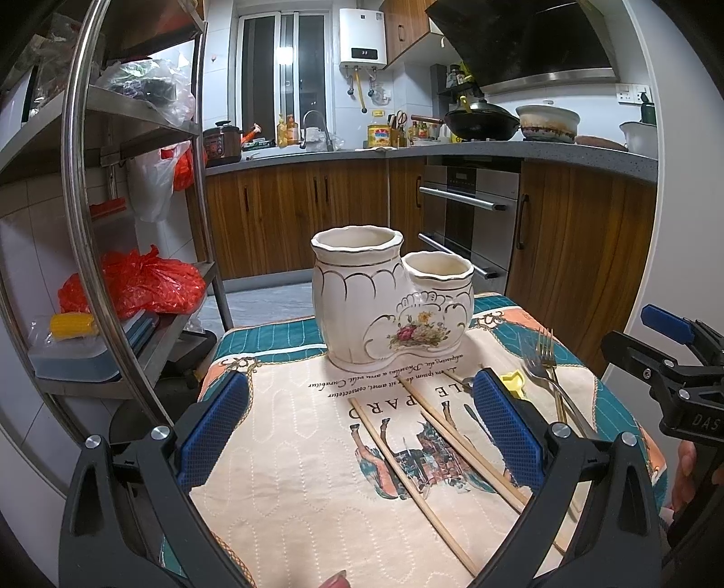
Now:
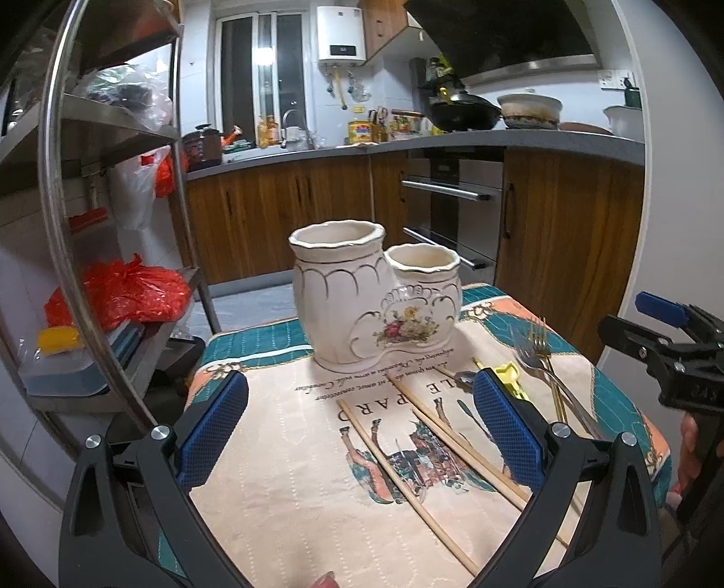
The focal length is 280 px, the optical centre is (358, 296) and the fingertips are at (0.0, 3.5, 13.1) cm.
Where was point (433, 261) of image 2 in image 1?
[448, 269]
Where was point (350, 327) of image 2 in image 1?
[365, 328]
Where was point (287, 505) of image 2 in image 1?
[295, 496]
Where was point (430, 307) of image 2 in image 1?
[442, 313]
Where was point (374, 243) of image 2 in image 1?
[393, 249]
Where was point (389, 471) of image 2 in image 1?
[396, 468]
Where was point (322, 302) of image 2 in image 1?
[340, 304]
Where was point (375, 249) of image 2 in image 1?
[393, 256]
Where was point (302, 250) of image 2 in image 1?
[323, 253]
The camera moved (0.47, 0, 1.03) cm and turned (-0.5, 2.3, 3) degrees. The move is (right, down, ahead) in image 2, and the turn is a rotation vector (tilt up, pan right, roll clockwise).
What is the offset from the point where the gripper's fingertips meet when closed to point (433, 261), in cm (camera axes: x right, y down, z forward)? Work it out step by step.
In image 1: (448, 269)
Lens distortion: small
Without the rotation = (448, 269) rotated by (0.5, -2.3, -3) degrees = (434, 263)
Parallax in y = 263 − 261 = 2 px, too small to triangulate
Depth by eye ≈ 30.0 cm
Right of the camera ≈ 8.3 cm
Down from the camera ≈ -3.9 cm
Offset = (right, down, depth) − fingertips = (8.3, -3.9, 30.0) − (0.0, 3.5, 13.1) = (8.3, -7.4, 16.9) cm
Is that point where the fingertips would close? no
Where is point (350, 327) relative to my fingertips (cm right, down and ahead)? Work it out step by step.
In image 1: (365, 328)
Lens distortion: small
Without the rotation = (365, 328) rotated by (0.5, -2.3, -3) degrees = (355, 325)
Parallax in x = 355 − 350 = 5 px, too small to triangulate
Depth by eye ≈ 23.3 cm
Right of the camera = (x − centre x) × depth / focal length = (350 − 358) × 23.3 / 280 = -0.7 cm
Down from the camera = (y − centre y) × depth / focal length = (327 − 296) × 23.3 / 280 = 2.6 cm
Offset = (right, down, depth) − fingertips = (-0.7, 2.6, 23.3) − (0.0, 3.5, 13.1) = (-0.7, -0.9, 10.2) cm
Is that point where the fingertips would close? no
